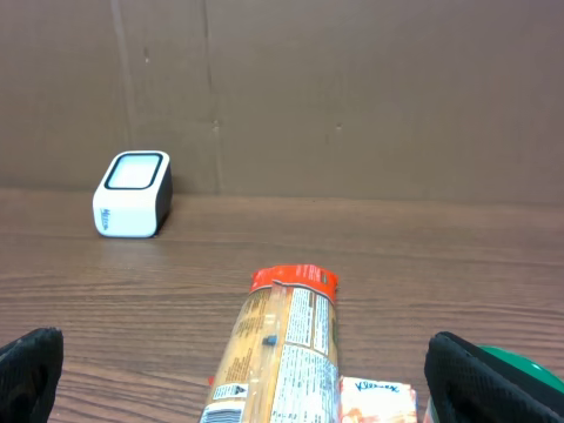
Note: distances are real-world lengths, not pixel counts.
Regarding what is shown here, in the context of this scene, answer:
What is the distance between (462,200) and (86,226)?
0.576 meters

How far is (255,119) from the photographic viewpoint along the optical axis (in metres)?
0.600

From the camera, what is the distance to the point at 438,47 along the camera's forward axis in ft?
1.749

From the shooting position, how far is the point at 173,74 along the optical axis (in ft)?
1.912

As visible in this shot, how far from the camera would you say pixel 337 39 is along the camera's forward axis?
0.540m

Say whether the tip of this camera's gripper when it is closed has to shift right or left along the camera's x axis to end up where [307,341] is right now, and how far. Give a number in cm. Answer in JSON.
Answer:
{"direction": "right", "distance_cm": 2.7}

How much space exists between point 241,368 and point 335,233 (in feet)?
0.987

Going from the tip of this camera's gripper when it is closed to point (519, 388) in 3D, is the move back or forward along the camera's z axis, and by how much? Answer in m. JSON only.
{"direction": "back", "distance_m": 0.026}

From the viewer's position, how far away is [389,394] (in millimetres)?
264

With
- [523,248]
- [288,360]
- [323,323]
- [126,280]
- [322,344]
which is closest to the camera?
[288,360]

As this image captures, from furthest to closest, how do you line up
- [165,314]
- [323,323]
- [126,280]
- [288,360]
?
[126,280], [165,314], [323,323], [288,360]

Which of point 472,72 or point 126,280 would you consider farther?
point 472,72

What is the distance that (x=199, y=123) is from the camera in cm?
61.4

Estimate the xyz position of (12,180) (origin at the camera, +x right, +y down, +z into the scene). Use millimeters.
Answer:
(-532, -62, 700)

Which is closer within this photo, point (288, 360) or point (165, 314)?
point (288, 360)

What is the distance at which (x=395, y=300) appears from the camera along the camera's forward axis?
39.9 centimetres

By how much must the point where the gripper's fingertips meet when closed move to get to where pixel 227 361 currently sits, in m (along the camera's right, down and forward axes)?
(-0.029, 0.070, 0.169)

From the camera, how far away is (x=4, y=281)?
1.371 feet

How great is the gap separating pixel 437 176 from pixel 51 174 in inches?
26.76

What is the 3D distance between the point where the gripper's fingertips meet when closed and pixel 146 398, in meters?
0.241

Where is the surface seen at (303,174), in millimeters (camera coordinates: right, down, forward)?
(34, -61, 632)

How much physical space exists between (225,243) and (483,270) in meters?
0.306

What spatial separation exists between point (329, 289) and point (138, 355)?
18.2cm

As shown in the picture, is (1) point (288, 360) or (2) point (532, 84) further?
(2) point (532, 84)

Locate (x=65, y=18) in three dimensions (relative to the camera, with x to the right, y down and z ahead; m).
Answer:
(-0.339, -0.303, 0.561)

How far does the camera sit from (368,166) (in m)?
0.614

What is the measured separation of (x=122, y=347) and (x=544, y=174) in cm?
61.1
